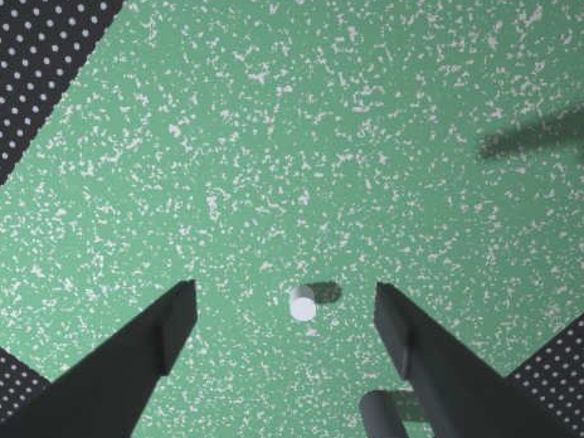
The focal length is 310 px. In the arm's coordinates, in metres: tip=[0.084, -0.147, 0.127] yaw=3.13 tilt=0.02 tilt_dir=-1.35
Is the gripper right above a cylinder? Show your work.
Cylinder: pixel (385, 431)
Where the gripper would land: (287, 211)
Error right in the picture ≈ 0.099 m
Error up in the picture ≈ -0.206 m
Picture right, in the arm's axes = (cos(yaw), sin(yaw)) = (cos(3.13), sin(3.13)) = (-1.000, 0.012)
Picture up, in the arm's axes = (-sin(yaw), cos(yaw)) = (-0.012, -1.000)
Move = error right * picture right + error up * picture up = 0.099 * (-1.000, 0.012) + (-0.206) * (-0.012, -1.000) = (-0.097, 0.207) m
Goal = tip + move = (0.084, -0.147) + (-0.097, 0.207) = (-0.013, 0.060) m
Length of the move = sqrt((-0.097)^2 + 0.207^2) = 0.229 m
Lined up (within 0.02 m)? 0.229 >= 0.02, so no
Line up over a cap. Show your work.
Cap: pixel (302, 302)
Where the gripper would land: (287, 211)
Error right in the picture ≈ 0.016 m
Error up in the picture ≈ -0.083 m
Picture right, in the arm's axes = (cos(yaw), sin(yaw)) = (cos(3.13), sin(3.13)) = (-1.000, 0.012)
Picture up, in the arm's axes = (-sin(yaw), cos(yaw)) = (-0.012, -1.000)
Move = error right * picture right + error up * picture up = 0.016 * (-1.000, 0.012) + (-0.083) * (-0.012, -1.000) = (-0.015, 0.083) m
Goal = tip + move = (0.084, -0.147) + (-0.015, 0.083) = (0.069, -0.064) m
Length of the move = sqrt((-0.015)^2 + 0.083^2) = 0.084 m
Already lined up (within 0.02 m)? 0.084 >= 0.02, so no
